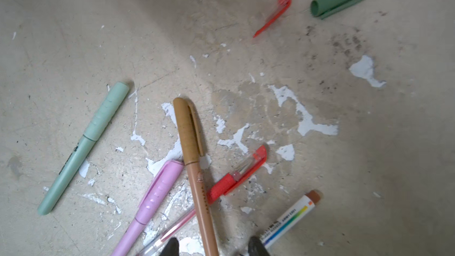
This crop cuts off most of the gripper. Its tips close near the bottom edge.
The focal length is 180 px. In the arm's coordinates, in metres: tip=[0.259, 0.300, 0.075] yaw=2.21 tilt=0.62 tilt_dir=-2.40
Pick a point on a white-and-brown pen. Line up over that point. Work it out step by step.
White-and-brown pen: pixel (286, 217)
Going straight down, the gripper lands at: (218, 220)
Error right in the image ≈ 0.056 m
Error up in the image ≈ 0.005 m
Image right, in the arm's axes = (cos(yaw), sin(yaw)) = (cos(2.21), sin(2.21)) = (-0.597, 0.803)
Image up, in the arm's axes = (-sin(yaw), cos(yaw)) = (-0.803, -0.597)
Move = error right × image right + error up × image up = 0.056 × (-0.597, 0.803) + 0.005 × (-0.803, -0.597) = (-0.037, 0.042) m
New position = tip + move = (0.259, 0.300) + (-0.037, 0.042) = (0.222, 0.342) m
Length of the move = √((-0.037)² + 0.042²) = 0.056 m
Lined up to begin with (within 0.02 m)? 0.056 ≥ 0.02, so no
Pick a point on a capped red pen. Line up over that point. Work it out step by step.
Capped red pen: pixel (234, 177)
Going straight down, the gripper lands at: (218, 220)
Error right in the image ≈ 0.014 m
Error up in the image ≈ 0.033 m
Image right, in the arm's axes = (cos(yaw), sin(yaw)) = (cos(2.21), sin(2.21)) = (-0.597, 0.803)
Image up, in the arm's axes = (-sin(yaw), cos(yaw)) = (-0.803, -0.597)
Move = error right × image right + error up × image up = 0.014 × (-0.597, 0.803) + 0.033 × (-0.803, -0.597) = (-0.035, -0.008) m
New position = tip + move = (0.259, 0.300) + (-0.035, -0.008) = (0.224, 0.292) m
Length of the move = √((-0.035)² + (-0.008)²) = 0.036 m
Lined up to begin with (within 0.02 m)? 0.036 ≥ 0.02, so no
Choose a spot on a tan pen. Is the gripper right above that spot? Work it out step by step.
Tan pen: pixel (196, 180)
Going straight down, the gripper lands at: (218, 220)
Error right in the image ≈ -0.016 m
Error up in the image ≈ 0.032 m
Image right, in the arm's axes = (cos(yaw), sin(yaw)) = (cos(2.21), sin(2.21)) = (-0.597, 0.803)
Image up, in the arm's axes = (-sin(yaw), cos(yaw)) = (-0.803, -0.597)
Move = error right × image right + error up × image up = -0.016 × (-0.597, 0.803) + 0.032 × (-0.803, -0.597) = (-0.016, -0.032) m
New position = tip + move = (0.259, 0.300) + (-0.016, -0.032) = (0.243, 0.268) m
Length of the move = √((-0.016)² + (-0.032)²) = 0.036 m
Lined up (within 0.02 m)? 0.036 ≥ 0.02, so no
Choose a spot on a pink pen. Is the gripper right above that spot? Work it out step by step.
Pink pen: pixel (136, 222)
Going straight down, the gripper lands at: (218, 220)
Error right in the image ≈ -0.069 m
Error up in the image ≈ -0.002 m
Image right, in the arm's axes = (cos(yaw), sin(yaw)) = (cos(2.21), sin(2.21)) = (-0.597, 0.803)
Image up, in the arm's axes = (-sin(yaw), cos(yaw)) = (-0.803, -0.597)
Move = error right × image right + error up × image up = -0.069 × (-0.597, 0.803) + (-0.002) × (-0.803, -0.597) = (0.043, -0.054) m
New position = tip + move = (0.259, 0.300) + (0.043, -0.054) = (0.302, 0.246) m
Length of the move = √(0.043² + (-0.054)²) = 0.069 m
Lined up (within 0.02 m)? 0.069 ≥ 0.02, so no
